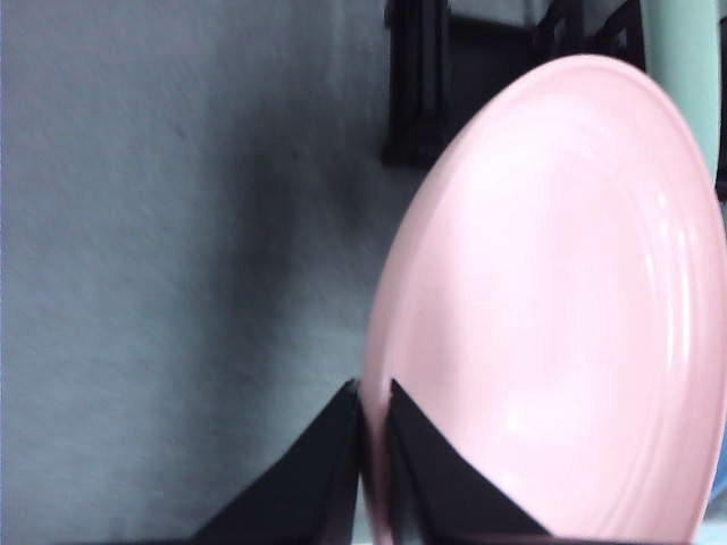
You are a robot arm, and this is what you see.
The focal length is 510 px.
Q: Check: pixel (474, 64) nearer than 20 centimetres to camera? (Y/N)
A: N
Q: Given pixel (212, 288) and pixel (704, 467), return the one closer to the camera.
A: Pixel (704, 467)
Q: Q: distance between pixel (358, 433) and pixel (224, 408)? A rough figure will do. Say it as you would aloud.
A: Twenty-three centimetres
